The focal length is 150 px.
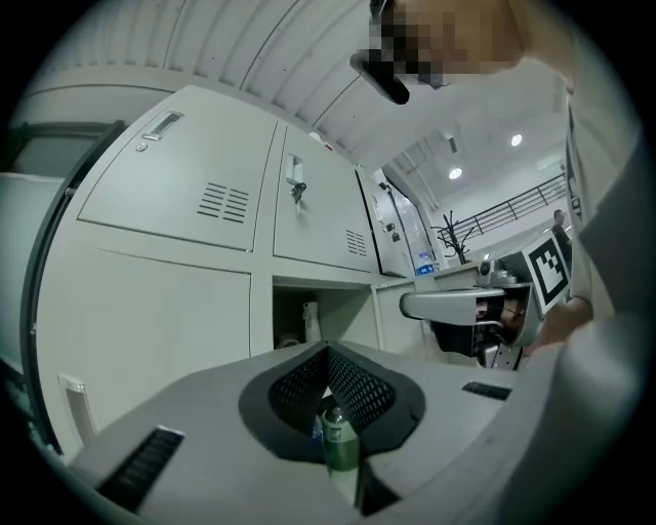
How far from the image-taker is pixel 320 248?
29.3 centimetres

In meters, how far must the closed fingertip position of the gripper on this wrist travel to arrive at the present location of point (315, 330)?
0.418

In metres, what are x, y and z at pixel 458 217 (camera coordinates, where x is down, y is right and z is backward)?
(-1.585, 4.586, -4.383)

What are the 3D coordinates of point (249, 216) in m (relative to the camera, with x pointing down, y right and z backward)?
(-0.070, -0.120, -0.217)

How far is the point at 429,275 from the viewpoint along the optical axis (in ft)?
1.003

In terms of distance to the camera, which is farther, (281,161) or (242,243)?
(281,161)

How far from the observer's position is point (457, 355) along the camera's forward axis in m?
0.238

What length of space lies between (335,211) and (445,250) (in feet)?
20.743

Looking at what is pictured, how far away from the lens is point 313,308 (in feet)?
1.667

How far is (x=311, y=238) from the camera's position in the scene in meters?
0.285

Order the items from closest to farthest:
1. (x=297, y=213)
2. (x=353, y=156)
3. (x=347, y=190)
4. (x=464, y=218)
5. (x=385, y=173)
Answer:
(x=297, y=213) → (x=347, y=190) → (x=353, y=156) → (x=385, y=173) → (x=464, y=218)

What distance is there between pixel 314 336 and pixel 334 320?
9.0 cm

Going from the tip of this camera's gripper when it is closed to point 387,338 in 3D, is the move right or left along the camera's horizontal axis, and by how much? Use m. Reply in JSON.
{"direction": "right", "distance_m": 0.131}

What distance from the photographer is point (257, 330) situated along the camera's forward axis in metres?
0.176

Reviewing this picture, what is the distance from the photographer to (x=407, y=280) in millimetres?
329

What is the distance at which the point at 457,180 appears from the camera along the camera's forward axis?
3.973 metres

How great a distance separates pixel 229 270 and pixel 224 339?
8.5 centimetres

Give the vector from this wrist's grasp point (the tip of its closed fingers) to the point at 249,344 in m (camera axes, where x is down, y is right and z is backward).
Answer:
(0.046, -0.104, -0.055)

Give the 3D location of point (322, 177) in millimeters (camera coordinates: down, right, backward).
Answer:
(-223, -15, -376)

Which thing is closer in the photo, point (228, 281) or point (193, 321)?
point (193, 321)

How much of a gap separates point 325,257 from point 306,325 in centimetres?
30.5

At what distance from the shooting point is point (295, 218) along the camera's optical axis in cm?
27.6

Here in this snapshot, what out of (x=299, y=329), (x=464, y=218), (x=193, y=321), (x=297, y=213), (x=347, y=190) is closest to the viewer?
(x=193, y=321)

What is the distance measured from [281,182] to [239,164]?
0.086m

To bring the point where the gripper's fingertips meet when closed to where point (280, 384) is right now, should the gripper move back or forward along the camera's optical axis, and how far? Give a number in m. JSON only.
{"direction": "back", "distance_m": 0.055}

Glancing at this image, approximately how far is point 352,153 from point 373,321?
5.549 ft

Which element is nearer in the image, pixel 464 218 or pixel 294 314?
pixel 294 314
